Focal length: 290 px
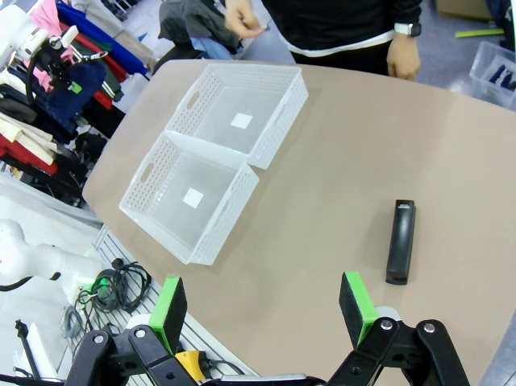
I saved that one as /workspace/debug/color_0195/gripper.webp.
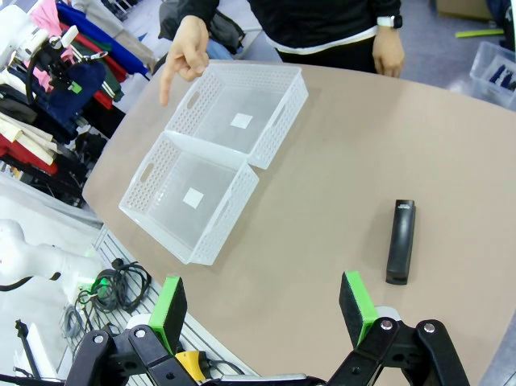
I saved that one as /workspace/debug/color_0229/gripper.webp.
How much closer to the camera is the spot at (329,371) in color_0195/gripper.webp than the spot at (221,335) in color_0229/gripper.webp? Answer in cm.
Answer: 11
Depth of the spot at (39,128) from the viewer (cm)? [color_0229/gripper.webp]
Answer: 146
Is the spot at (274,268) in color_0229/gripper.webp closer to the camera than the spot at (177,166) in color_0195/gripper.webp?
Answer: Yes.
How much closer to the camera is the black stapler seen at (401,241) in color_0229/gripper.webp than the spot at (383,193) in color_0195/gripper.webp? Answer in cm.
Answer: 8
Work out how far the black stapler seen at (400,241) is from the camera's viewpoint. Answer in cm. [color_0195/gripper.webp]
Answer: 36
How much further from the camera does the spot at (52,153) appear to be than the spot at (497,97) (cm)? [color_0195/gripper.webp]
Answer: 39
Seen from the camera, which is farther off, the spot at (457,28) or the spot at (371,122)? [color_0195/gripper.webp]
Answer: spot at (457,28)
